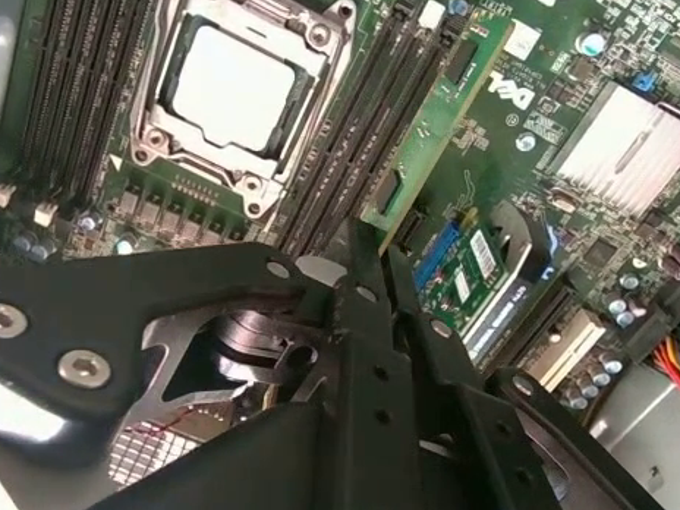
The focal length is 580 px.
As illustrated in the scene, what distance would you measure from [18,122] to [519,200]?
229mm

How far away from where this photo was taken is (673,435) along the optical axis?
0.259 m

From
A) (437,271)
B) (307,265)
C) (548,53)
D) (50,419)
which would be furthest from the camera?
(437,271)

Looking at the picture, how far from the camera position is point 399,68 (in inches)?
9.46

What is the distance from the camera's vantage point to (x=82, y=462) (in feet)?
0.233

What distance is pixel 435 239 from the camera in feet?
0.905

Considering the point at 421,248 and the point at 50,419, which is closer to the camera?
the point at 50,419

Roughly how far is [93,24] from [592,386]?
28.9 cm

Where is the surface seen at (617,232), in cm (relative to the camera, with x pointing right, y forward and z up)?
(12.8, 27.0, 1.0)

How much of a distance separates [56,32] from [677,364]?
0.993 ft

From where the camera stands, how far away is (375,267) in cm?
14.5

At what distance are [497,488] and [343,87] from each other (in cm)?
19.6

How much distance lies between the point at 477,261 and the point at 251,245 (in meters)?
0.129

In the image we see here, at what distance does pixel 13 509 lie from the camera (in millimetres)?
64

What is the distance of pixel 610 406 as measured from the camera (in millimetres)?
303

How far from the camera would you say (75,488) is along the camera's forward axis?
0.227 feet

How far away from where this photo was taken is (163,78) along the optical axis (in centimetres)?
24.4

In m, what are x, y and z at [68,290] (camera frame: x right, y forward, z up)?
(-0.040, 0.083, -0.005)

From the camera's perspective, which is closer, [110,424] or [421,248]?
[110,424]

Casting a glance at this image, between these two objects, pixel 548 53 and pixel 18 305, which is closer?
pixel 18 305

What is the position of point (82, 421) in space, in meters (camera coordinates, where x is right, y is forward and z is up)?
(-0.031, 0.067, -0.020)

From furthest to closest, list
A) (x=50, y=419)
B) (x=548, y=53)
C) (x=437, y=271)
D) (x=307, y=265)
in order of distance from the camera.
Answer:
(x=437, y=271)
(x=548, y=53)
(x=307, y=265)
(x=50, y=419)

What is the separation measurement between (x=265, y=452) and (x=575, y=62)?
0.219m
